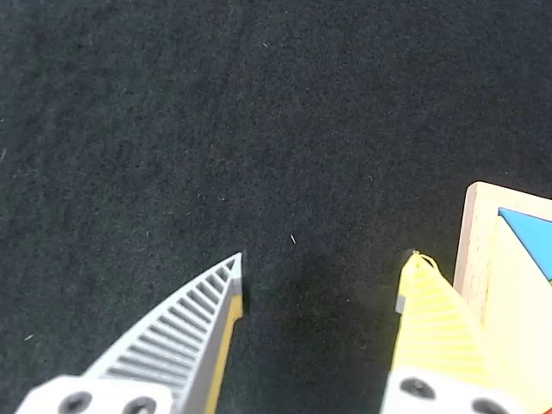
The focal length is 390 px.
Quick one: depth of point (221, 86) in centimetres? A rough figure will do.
19 centimeters
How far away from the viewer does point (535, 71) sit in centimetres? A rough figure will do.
20 centimeters
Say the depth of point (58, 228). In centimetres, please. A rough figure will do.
17 centimeters
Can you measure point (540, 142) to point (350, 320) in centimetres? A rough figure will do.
12 centimeters
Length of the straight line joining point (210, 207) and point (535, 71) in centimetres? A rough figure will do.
17 centimeters
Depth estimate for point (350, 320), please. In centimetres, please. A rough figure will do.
16 centimeters
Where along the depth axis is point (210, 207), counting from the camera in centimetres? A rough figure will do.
17 centimeters
